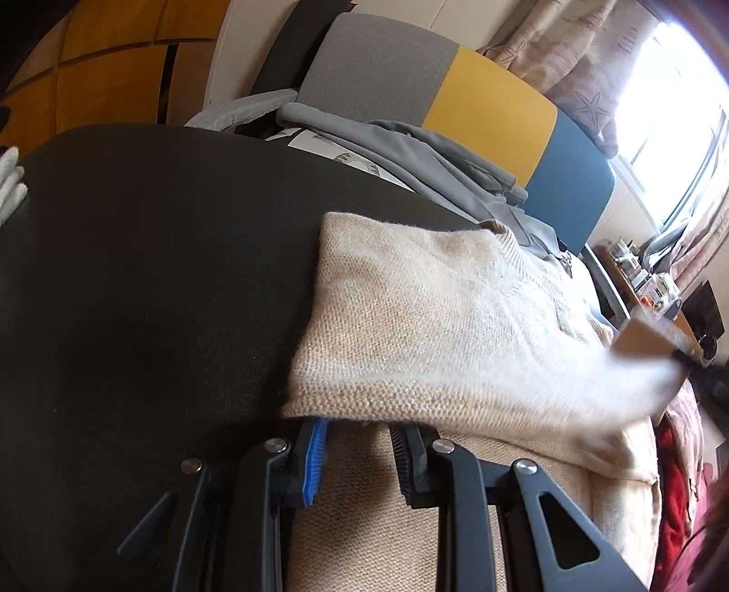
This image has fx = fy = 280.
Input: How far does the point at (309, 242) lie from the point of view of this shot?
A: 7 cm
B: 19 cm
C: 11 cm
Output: B
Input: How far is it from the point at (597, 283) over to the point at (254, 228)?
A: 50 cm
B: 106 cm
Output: B
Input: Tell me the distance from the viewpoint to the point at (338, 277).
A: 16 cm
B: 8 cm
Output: A
